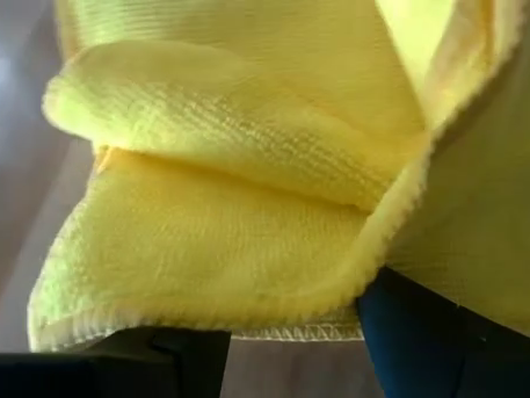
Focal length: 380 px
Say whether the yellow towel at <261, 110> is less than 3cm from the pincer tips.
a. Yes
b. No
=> b
